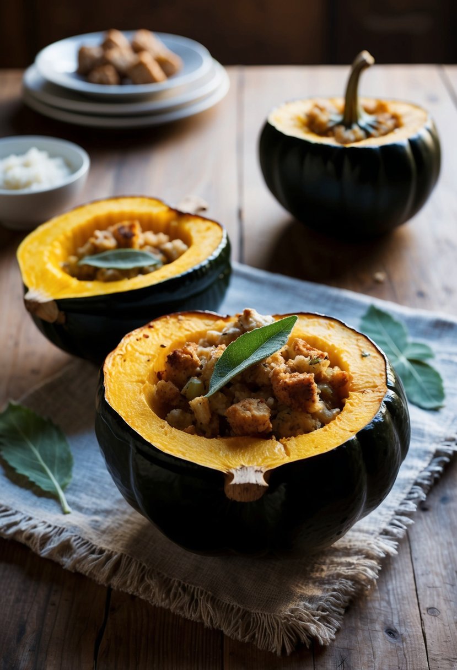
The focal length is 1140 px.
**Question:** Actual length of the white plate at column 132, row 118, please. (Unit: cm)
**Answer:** Around 16.5 centimeters

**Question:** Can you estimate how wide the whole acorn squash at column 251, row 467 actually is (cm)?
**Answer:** Around 13.5 centimeters

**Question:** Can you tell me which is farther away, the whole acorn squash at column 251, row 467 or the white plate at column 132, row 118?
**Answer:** The white plate

